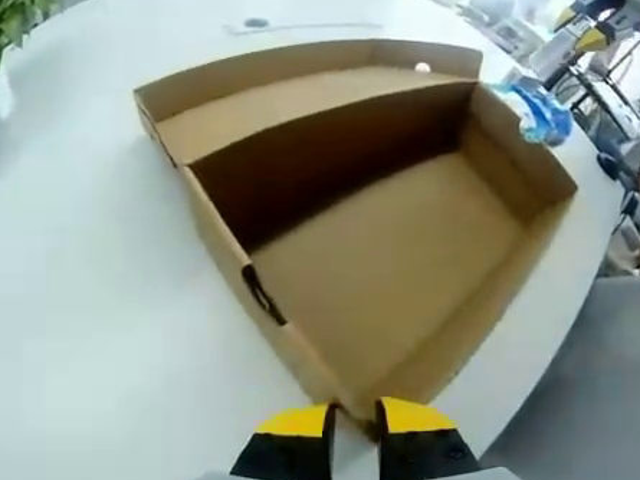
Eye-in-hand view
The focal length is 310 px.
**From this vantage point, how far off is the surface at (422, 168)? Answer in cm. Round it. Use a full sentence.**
The distance from the camera to the surface at (422, 168) is 29 centimeters.

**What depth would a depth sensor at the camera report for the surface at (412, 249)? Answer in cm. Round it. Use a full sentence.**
The z-distance from the camera to the surface at (412, 249) is 24 centimeters.

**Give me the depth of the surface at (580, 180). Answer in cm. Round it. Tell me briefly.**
The depth of the surface at (580, 180) is 40 centimeters.

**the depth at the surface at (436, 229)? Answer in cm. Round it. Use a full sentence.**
The image puts the surface at (436, 229) at a depth of 26 centimeters.

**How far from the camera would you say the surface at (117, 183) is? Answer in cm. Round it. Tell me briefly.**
The surface at (117, 183) is at a depth of 22 centimeters.

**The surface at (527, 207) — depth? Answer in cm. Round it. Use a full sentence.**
The z-distance from the camera to the surface at (527, 207) is 27 centimeters.

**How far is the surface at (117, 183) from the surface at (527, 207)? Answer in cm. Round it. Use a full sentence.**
Going straight from the surface at (117, 183) to the surface at (527, 207) covers 40 centimeters.

